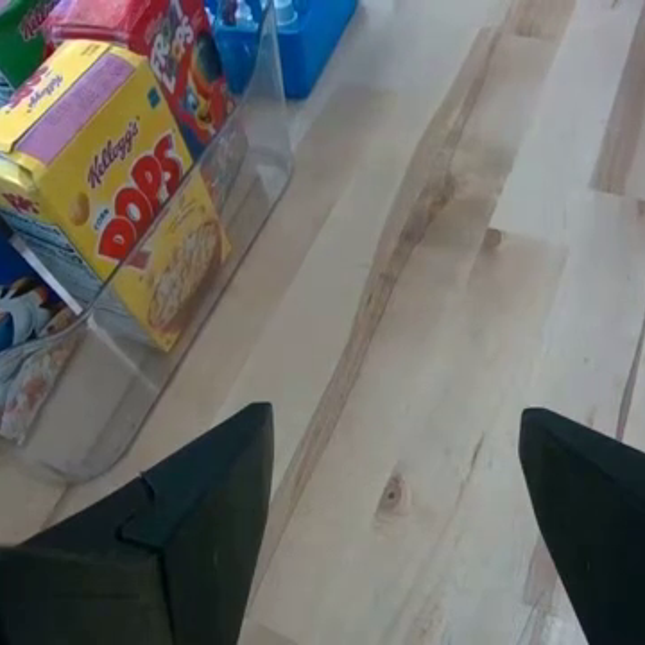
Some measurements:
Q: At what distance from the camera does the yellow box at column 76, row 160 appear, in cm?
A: 20.7 centimetres
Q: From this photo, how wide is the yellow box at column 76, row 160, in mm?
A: 78 millimetres
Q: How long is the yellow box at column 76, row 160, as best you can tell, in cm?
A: 12.4 centimetres
